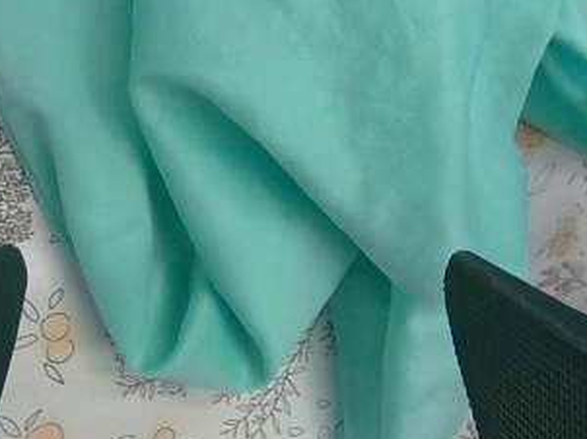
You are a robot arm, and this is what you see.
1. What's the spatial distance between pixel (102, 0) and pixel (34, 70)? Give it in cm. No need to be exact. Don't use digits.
Three centimetres.
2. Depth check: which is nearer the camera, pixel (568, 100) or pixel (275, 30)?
Pixel (275, 30).
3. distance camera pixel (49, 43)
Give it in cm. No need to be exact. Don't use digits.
Twenty-two centimetres.
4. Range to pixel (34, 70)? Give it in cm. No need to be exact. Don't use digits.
Twenty-one centimetres.
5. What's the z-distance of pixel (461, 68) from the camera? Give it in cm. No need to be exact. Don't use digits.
Twenty-two centimetres.
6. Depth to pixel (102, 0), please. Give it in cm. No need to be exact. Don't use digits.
Twenty-two centimetres.
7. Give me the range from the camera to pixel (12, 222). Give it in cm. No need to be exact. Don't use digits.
Twenty-two centimetres.
